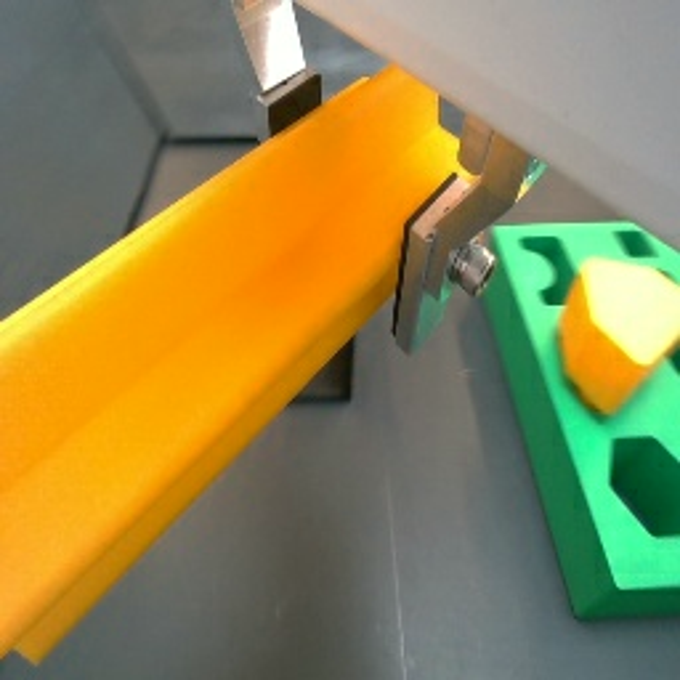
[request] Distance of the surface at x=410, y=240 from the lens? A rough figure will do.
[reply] 13 cm, roughly.
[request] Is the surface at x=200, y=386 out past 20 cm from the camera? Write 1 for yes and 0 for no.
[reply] 0
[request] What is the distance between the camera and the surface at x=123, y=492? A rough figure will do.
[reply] Its depth is about 10 cm.
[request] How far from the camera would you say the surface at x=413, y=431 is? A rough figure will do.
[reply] The camera is 32 cm from the surface at x=413, y=431.
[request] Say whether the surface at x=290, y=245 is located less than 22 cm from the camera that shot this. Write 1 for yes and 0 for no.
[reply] 1
